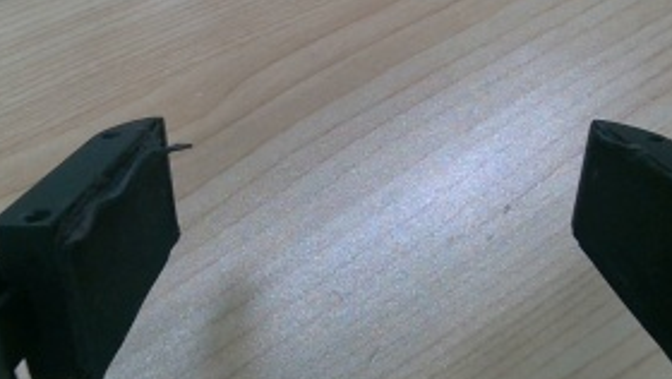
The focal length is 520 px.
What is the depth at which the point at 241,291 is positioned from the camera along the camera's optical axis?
12.8 centimetres

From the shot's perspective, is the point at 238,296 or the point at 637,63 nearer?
the point at 238,296

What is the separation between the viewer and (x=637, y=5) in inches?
6.59

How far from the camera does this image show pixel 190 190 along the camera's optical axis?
141 mm

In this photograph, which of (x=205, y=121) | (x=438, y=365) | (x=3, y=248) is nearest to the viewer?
(x=3, y=248)

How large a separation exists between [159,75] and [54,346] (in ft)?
0.343

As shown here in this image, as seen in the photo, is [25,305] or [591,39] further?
[591,39]

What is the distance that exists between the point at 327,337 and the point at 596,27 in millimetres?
129

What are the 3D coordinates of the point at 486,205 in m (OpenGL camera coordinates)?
(0.039, -0.004, -0.137)

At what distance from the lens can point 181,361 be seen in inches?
4.80

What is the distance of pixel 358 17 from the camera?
0.167 metres

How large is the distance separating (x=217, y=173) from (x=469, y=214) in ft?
0.224

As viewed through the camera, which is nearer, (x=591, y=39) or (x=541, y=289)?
(x=541, y=289)

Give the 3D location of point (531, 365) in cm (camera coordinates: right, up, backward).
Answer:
(4.4, -4.0, -11.9)

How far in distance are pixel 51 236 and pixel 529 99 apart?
0.130 metres

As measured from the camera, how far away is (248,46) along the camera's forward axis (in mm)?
163

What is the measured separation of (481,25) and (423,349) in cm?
10.3

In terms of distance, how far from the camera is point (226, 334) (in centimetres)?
12.4

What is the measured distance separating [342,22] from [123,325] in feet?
0.385

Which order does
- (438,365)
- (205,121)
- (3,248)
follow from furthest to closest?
(205,121) > (438,365) > (3,248)

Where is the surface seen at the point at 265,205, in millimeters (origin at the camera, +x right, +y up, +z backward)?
(-19, -4, -139)

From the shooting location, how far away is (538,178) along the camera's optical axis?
0.140 m

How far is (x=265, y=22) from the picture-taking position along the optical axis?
167 millimetres
